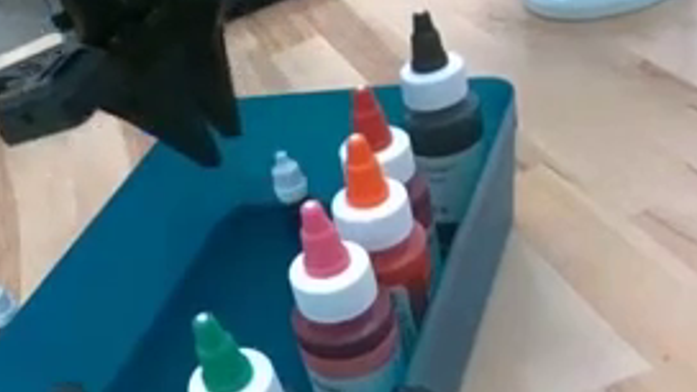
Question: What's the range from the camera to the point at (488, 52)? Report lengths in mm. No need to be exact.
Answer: around 596 mm

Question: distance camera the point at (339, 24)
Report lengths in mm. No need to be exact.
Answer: around 697 mm

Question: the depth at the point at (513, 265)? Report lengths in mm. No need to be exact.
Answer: around 415 mm

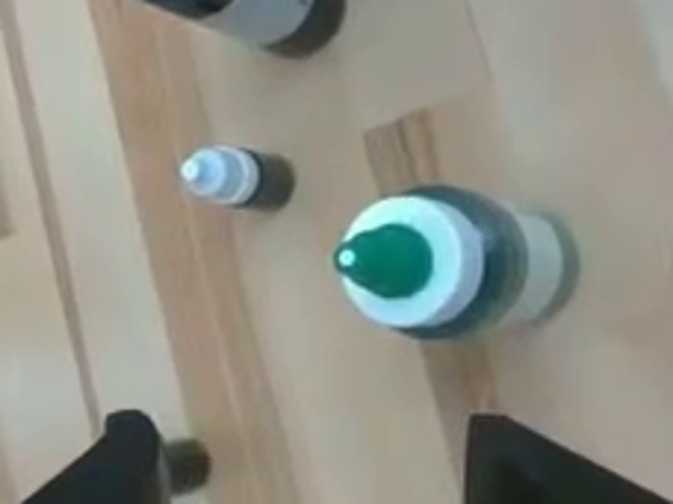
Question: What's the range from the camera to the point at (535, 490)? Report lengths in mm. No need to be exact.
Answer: around 87 mm

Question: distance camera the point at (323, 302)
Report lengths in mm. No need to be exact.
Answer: around 315 mm

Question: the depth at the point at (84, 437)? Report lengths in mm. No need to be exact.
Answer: around 355 mm

